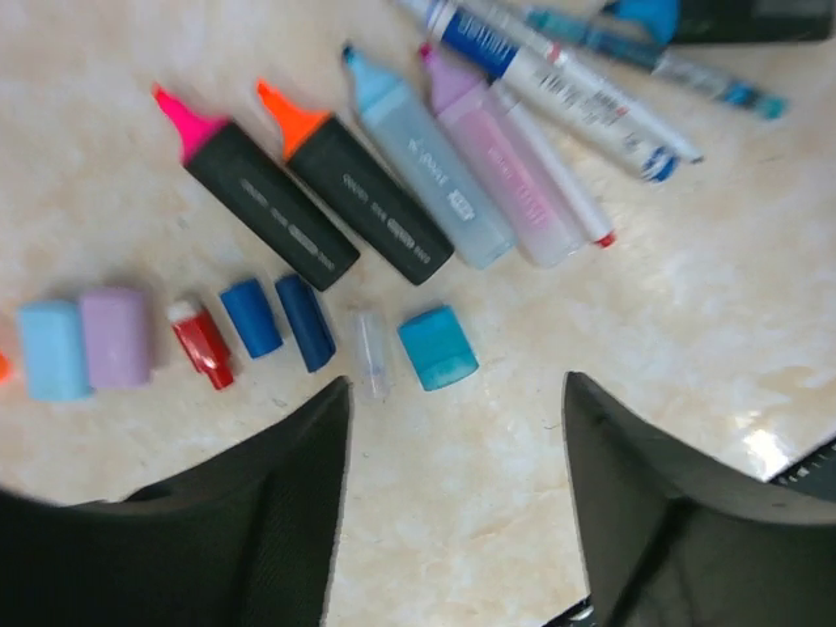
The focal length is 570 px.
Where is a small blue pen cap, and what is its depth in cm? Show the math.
Location: (431, 334)
Edges: (423, 315), (453, 383)
Size in the image = sqrt((453 - 423)**2 + (383 - 315)**2) = 74 px
Actual size ~ 3.2 cm
Distance = focal length * actual size / size in the image = 570 * 3.2 / 74 = 24.6 cm
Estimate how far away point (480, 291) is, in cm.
25.2
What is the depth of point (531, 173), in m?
0.23
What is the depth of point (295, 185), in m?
0.23
